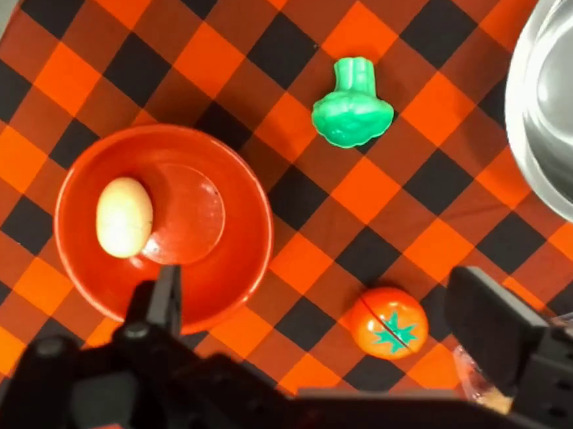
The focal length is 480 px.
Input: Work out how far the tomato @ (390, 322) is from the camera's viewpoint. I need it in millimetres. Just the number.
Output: 368
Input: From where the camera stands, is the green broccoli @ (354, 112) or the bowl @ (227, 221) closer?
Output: green broccoli
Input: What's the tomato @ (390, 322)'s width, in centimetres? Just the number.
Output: 5.7
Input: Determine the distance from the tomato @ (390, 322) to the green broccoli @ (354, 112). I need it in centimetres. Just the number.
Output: 16.2
